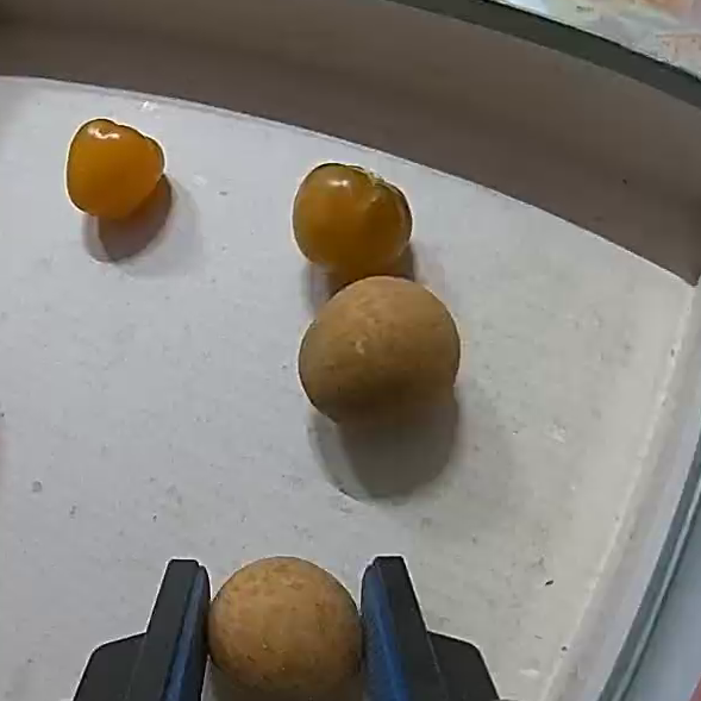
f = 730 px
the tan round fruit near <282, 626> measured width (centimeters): 2.6
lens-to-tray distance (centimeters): 13.9
